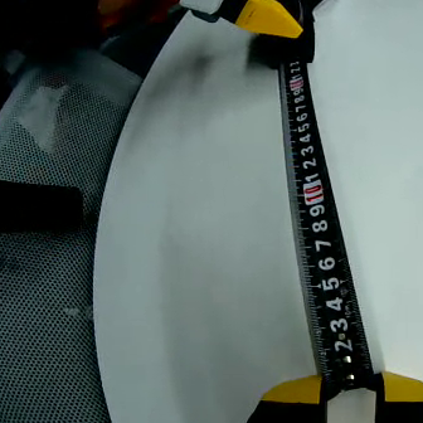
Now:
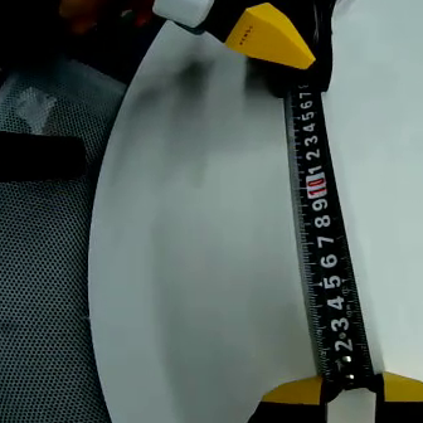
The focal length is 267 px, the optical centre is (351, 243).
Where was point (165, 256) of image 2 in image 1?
[174, 181]
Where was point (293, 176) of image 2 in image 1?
[285, 110]
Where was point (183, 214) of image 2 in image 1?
[193, 149]
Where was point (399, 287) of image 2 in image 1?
[372, 186]
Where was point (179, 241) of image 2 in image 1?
[187, 168]
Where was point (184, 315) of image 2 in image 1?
[183, 224]
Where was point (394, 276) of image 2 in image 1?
[367, 177]
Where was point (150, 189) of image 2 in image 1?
[166, 137]
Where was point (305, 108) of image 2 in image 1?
[295, 68]
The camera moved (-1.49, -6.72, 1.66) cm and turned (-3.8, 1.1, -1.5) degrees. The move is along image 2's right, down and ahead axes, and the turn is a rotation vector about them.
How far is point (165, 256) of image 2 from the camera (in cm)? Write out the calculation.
Match in image 1: (174, 181)
Lens distortion: too large to triangulate
Estimated depth ≈ 13.8 cm
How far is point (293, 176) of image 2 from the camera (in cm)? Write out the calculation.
Match in image 1: (285, 110)
Lens distortion: too large to triangulate
Estimated depth ≈ 14.0 cm
